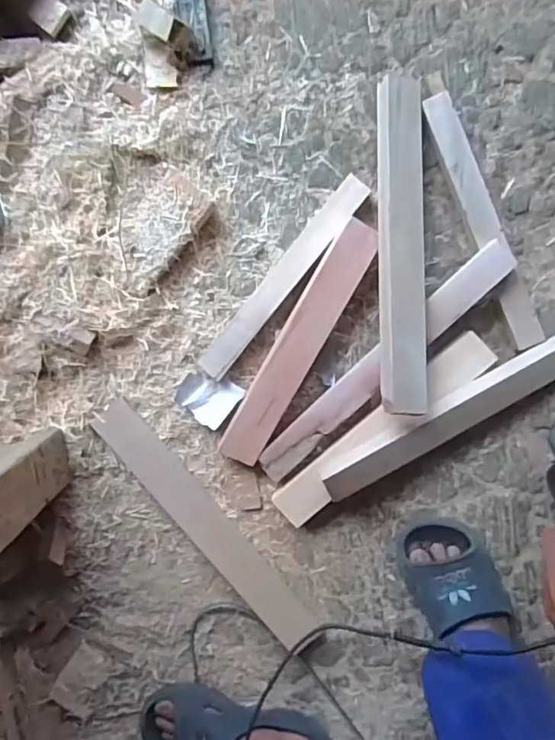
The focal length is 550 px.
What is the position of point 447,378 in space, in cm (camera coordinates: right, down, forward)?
(23.1, 1.1, 74.4)

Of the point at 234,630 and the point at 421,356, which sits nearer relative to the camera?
the point at 421,356

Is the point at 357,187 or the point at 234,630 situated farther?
the point at 234,630

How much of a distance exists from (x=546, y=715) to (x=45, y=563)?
65.5 centimetres

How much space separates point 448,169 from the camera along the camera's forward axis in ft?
2.409

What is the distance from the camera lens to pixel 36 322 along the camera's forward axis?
29.48 inches

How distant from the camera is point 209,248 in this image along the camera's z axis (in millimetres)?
779

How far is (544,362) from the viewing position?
735mm

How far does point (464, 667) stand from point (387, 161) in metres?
0.651

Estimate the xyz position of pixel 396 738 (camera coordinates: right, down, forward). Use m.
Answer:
(0.180, 0.560, 0.832)

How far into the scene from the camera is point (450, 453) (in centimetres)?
79.2

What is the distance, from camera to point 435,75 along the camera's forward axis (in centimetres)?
74.3

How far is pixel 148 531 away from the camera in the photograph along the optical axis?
80.9 cm

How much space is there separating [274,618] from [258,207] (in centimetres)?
60.0

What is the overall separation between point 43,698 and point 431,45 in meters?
1.072

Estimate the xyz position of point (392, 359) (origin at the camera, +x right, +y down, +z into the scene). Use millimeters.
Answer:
(145, -13, 689)

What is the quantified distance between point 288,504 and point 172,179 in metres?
0.483

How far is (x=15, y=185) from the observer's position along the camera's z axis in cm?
74.8

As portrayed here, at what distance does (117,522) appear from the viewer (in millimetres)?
797

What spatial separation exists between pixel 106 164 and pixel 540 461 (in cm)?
74.9

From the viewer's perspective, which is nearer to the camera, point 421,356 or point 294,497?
point 421,356
